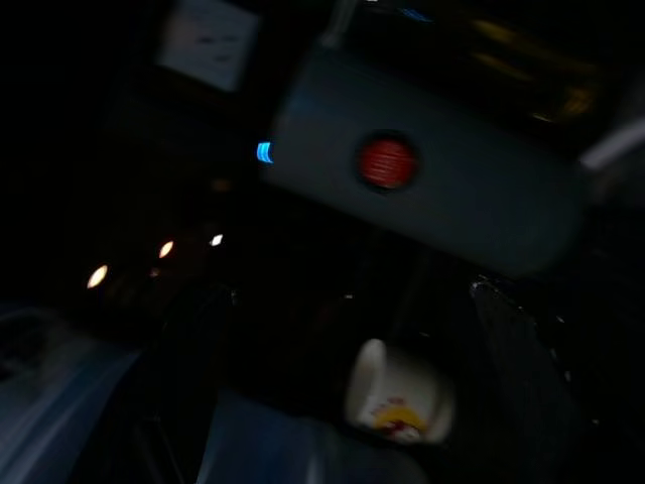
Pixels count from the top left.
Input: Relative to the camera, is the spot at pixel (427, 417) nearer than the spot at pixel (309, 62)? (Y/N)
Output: N
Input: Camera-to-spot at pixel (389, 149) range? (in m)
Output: 0.329 m
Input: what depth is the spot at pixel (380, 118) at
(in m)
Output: 0.322 m
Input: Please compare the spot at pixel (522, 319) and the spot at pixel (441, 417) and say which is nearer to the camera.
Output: The spot at pixel (522, 319)
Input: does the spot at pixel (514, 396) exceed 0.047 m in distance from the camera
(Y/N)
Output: Y
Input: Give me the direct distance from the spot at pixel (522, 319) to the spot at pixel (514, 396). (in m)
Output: 0.016 m
